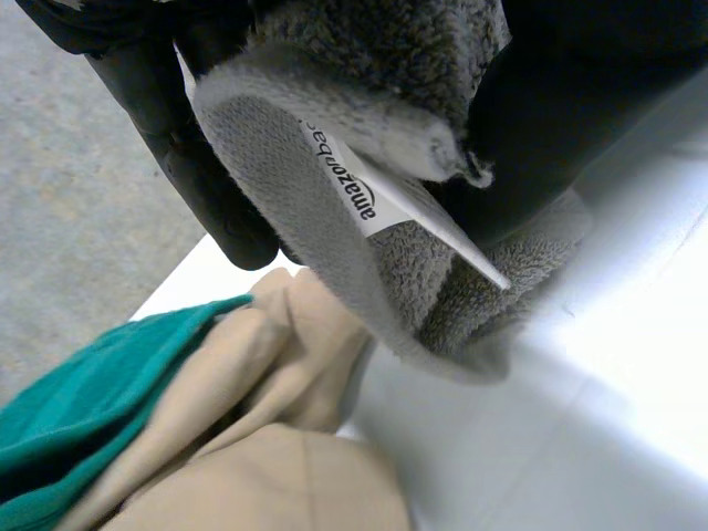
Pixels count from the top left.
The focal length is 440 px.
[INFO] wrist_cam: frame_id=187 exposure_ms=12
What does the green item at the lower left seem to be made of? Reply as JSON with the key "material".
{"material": "fabric"}
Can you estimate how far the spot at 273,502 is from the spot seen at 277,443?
2.7 centimetres
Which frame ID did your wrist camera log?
Frame ID 187
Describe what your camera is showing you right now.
Black gripper fingers are at the top of the view, with a fuzzy grey piece of fabric between them that has a white label sewn on. Below, beige and green fabrics lie bunched up at the edge of a shiny white surface. A speckled grey floor is visible on the left.
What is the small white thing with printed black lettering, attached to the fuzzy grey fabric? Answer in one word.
Tag
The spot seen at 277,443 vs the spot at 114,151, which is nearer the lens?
the spot seen at 277,443
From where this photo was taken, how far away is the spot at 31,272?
50.6 centimetres
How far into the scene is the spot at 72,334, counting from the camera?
55.4 centimetres
